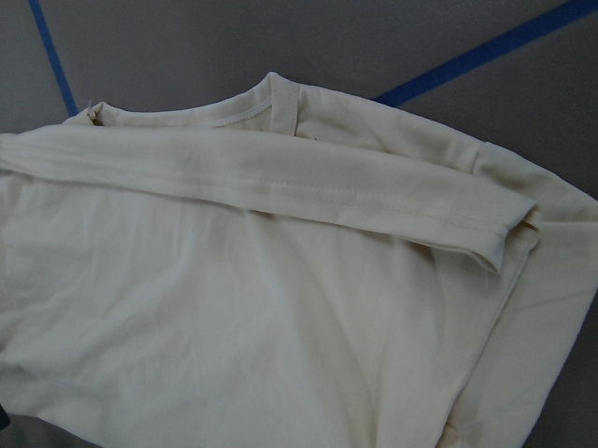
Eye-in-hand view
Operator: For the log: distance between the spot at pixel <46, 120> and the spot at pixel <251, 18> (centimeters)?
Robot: 20.5 cm
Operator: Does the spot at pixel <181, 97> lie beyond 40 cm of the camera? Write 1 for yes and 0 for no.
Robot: 0
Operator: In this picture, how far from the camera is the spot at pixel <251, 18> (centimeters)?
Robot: 27.4 cm
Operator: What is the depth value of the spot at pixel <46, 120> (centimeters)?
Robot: 35.9 cm
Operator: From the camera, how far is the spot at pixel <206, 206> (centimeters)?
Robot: 29.4 cm
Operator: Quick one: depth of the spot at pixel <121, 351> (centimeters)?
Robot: 33.2 cm
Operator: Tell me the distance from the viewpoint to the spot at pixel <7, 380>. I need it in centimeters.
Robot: 40.4 cm
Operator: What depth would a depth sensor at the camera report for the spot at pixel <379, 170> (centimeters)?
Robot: 24.4 cm
